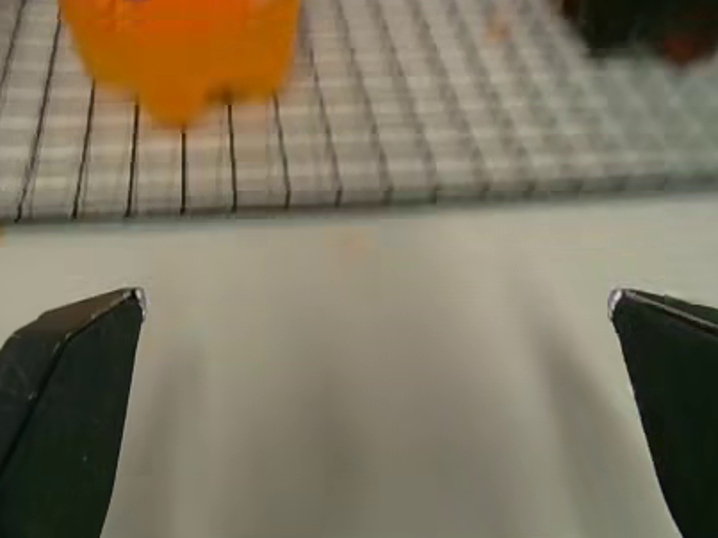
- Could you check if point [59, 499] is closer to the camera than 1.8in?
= nope
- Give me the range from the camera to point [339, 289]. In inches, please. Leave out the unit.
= 6.6
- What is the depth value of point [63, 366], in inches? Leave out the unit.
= 2.9
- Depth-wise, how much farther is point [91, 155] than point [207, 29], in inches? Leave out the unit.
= 1.0
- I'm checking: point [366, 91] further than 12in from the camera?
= nope
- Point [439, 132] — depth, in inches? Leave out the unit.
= 8.2
